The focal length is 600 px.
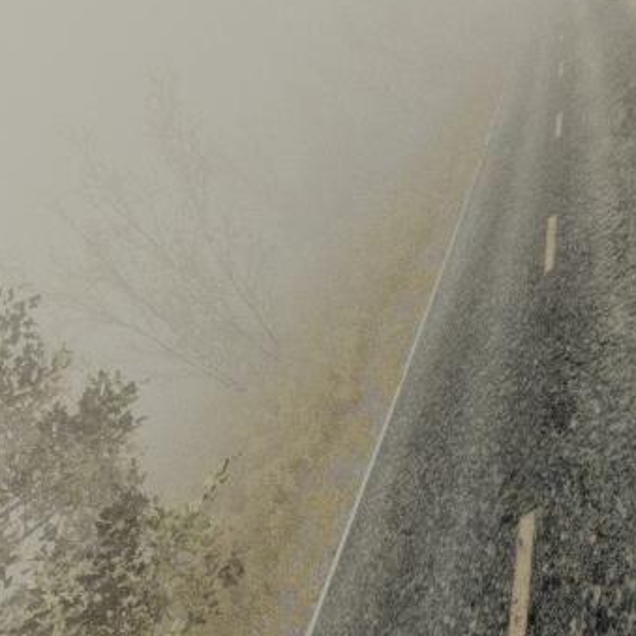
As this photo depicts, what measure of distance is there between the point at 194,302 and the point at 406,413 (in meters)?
17.6

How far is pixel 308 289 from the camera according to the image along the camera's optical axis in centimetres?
3358

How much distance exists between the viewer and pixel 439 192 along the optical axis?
21.0 meters

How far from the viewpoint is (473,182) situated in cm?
1746

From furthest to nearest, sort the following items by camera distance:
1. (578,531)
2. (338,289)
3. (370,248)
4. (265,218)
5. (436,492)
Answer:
(265,218)
(370,248)
(338,289)
(436,492)
(578,531)

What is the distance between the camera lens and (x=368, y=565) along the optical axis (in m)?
7.57

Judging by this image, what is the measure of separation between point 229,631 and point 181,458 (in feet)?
55.4

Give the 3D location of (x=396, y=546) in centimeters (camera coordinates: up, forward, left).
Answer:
(-250, 724, -94)

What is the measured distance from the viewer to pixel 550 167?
11.6 meters

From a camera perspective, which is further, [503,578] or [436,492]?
[436,492]

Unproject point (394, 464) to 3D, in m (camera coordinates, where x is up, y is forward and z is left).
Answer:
(-1.98, 8.81, -1.13)

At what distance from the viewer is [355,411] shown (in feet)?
41.6

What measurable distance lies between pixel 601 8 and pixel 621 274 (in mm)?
18006

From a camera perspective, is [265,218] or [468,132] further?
[265,218]

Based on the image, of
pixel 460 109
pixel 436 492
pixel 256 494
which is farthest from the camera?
pixel 460 109

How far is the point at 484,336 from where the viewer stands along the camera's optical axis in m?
8.88

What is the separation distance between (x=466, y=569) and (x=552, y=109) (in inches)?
511

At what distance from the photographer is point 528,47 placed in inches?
1143

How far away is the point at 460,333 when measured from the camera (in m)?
9.90

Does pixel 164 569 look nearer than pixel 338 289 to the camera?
Yes

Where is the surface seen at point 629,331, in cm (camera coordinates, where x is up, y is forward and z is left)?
(-12, 590, -318)

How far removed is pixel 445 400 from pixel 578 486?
11.6 feet

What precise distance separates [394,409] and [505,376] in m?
3.10
